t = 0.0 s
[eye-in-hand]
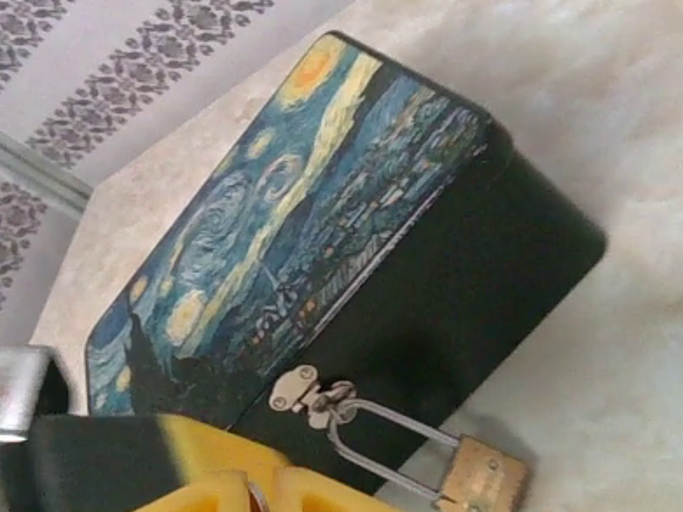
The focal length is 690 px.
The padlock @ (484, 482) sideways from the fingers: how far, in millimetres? Right: 86 mm
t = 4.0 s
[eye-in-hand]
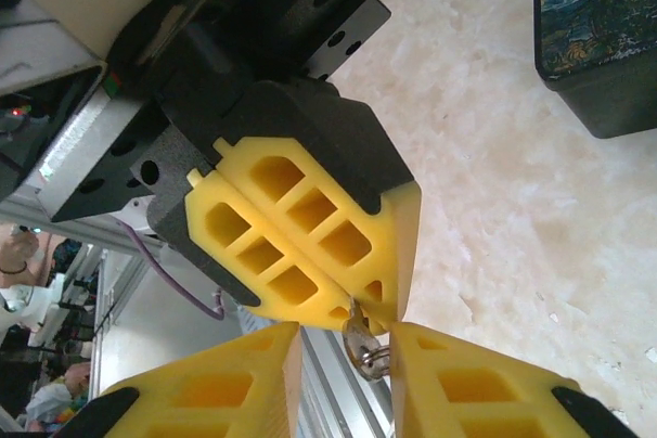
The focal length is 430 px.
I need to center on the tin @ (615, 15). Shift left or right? Right
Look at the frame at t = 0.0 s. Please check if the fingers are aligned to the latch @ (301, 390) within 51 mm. No
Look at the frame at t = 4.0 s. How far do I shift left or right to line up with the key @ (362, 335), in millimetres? Right: 4 mm
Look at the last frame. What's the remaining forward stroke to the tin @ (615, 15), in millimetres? ~180 mm
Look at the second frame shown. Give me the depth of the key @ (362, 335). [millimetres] ~100 mm
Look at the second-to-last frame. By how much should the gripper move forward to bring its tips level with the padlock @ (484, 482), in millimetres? ~117 mm
